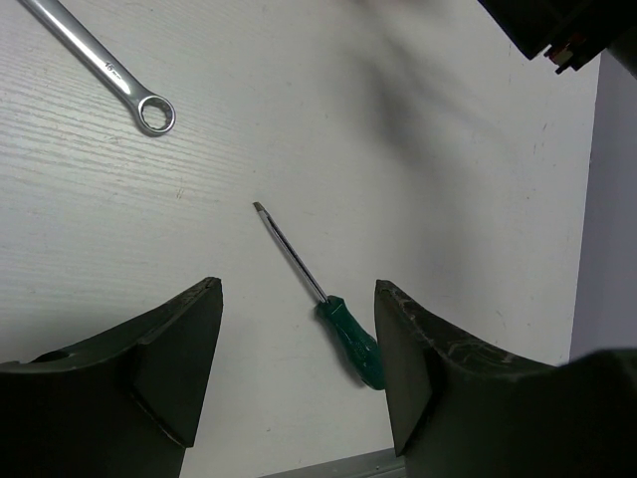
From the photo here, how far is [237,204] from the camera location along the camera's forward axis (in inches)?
11.04

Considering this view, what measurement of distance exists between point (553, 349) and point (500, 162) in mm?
315

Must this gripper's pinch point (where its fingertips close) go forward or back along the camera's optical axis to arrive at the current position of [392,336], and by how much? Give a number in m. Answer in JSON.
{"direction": "back", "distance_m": 0.037}

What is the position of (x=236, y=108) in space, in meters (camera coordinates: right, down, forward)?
(-0.053, -0.096, 0.277)

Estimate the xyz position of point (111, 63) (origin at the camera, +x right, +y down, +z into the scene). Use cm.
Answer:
(-11.6, -10.4, 22.5)

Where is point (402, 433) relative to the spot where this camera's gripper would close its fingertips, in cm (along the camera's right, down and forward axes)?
(2.9, 3.3, -4.8)

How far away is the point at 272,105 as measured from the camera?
29.3 cm

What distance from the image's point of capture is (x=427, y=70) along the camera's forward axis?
0.394m

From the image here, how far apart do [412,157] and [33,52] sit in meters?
0.307

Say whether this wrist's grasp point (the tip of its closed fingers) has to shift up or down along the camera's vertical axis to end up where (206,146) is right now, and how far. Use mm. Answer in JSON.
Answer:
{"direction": "up", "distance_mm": 82}

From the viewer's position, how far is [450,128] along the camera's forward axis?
0.420m

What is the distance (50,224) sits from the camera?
8.50 inches

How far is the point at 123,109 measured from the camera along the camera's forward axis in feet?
0.770

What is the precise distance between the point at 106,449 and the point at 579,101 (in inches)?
29.69

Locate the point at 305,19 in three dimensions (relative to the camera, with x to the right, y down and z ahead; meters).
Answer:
(-0.005, -0.177, 0.307)

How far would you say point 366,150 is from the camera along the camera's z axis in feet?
1.149

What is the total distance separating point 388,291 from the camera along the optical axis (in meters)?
0.127

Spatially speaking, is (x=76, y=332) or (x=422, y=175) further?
(x=422, y=175)

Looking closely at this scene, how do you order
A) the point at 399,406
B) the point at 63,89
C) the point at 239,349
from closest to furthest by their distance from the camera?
1. the point at 399,406
2. the point at 63,89
3. the point at 239,349

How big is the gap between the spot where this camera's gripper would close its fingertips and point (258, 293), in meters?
0.149

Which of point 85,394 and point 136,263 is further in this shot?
point 136,263

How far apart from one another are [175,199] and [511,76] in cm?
45.0

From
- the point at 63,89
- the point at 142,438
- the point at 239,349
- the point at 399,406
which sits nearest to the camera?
the point at 142,438

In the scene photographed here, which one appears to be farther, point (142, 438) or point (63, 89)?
point (63, 89)

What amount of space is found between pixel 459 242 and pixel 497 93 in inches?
7.62

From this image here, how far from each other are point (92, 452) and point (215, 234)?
210 mm

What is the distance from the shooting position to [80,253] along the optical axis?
0.738 feet
